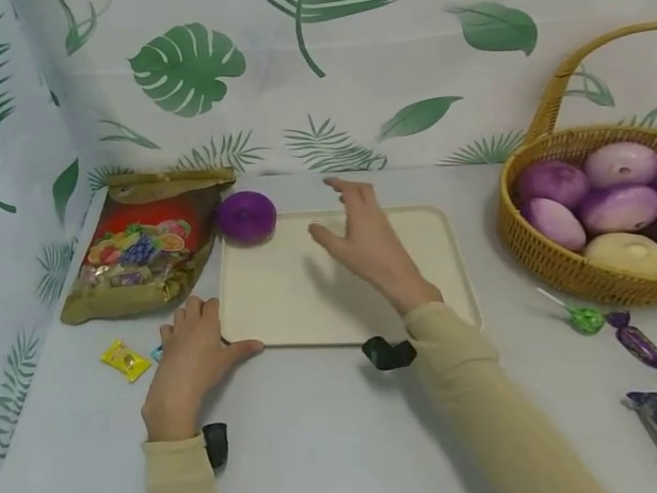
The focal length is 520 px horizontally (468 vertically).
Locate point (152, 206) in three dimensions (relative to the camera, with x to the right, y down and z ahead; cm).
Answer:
(-24.1, -5.9, 68.6)

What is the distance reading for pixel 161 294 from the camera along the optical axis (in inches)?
24.09

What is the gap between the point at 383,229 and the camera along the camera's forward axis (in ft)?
1.927

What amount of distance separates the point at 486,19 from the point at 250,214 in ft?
1.165

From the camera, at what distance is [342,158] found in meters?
0.783

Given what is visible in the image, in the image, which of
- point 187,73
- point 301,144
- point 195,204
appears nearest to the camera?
point 187,73

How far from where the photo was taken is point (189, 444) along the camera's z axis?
0.471 m

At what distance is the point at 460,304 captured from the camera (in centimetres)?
66.2

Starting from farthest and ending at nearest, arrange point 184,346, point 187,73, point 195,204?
point 195,204, point 187,73, point 184,346

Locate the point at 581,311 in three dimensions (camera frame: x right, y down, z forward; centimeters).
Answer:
(26.2, 7.4, 63.3)

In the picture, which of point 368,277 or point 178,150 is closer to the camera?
point 368,277

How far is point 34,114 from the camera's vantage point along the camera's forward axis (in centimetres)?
51.4

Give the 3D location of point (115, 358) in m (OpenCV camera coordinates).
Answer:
(-0.258, 0.155, 0.608)

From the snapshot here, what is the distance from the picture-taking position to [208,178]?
2.387ft

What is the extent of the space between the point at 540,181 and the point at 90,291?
58.3cm

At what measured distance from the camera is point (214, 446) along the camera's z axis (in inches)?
20.95

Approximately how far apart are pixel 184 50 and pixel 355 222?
0.305m

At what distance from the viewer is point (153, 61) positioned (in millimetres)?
578

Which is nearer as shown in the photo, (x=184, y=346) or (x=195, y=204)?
(x=184, y=346)

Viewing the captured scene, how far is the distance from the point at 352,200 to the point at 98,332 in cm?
36.9

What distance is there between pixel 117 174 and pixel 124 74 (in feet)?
0.762

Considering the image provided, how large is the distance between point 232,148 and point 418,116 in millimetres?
262

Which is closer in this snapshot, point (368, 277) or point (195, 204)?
point (368, 277)
